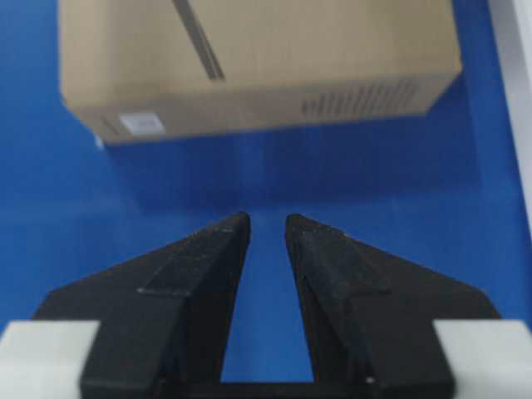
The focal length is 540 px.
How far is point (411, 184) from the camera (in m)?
0.338
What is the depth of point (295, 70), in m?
0.282
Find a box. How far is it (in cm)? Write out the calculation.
Location: (258, 59)
Opposite edges: (61, 71), (460, 71)
Span in the image = 460 - 61 = 399 px
Real span: about 21.0 cm
Depth = focal length * real span / span in the image = 540 * 21.0 / 399 = 28.4 cm
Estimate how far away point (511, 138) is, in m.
0.341
